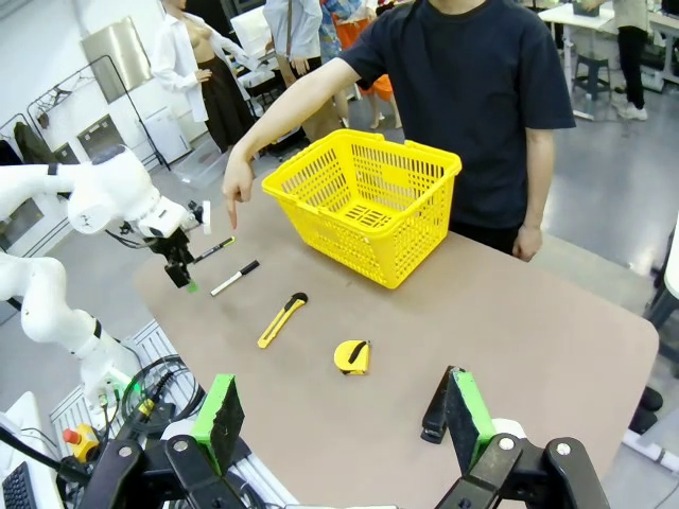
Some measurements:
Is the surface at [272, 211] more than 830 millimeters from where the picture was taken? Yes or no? yes
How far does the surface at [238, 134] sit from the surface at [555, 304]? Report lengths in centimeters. ~220.5 centimeters
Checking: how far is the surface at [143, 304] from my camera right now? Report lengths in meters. The depth is 2.350 meters.
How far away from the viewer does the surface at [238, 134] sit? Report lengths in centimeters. The surface at [238, 134] sits about 233.6 centimeters away.
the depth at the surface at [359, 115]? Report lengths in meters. Estimated at 3.411 meters.
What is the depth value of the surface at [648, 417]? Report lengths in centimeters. Roughly 103.1 centimeters.
